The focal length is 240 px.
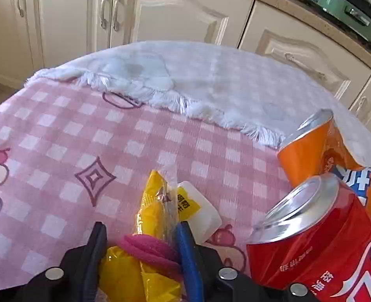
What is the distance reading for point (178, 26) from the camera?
65.6 cm

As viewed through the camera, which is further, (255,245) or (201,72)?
(201,72)

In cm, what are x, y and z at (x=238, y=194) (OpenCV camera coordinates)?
(3.8, 3.0, 16.5)

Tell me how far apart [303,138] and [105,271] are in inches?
5.87

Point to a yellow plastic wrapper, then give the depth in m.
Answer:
(147,278), 0.089 m

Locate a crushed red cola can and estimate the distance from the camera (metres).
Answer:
(327, 259), 0.106 metres

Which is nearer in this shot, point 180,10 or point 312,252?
point 312,252

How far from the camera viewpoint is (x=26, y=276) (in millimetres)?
92

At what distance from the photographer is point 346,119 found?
12.15 inches

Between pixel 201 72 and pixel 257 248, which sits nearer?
pixel 257 248

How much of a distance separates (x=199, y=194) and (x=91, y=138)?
0.278 feet

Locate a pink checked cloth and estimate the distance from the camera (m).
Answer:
(60, 131), 0.159 m

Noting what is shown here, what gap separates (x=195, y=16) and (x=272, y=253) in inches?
26.54

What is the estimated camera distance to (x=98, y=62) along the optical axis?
0.23 metres

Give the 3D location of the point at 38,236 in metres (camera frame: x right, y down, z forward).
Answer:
(-0.078, 0.046, 0.108)

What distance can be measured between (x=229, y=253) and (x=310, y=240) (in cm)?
5.3

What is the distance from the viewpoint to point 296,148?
0.16m

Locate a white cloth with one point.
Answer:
[218, 74]

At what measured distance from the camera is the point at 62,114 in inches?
6.69

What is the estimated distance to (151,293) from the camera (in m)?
0.09

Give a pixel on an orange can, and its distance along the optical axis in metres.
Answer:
(323, 153), 0.162 metres

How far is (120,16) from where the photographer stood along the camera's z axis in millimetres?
670
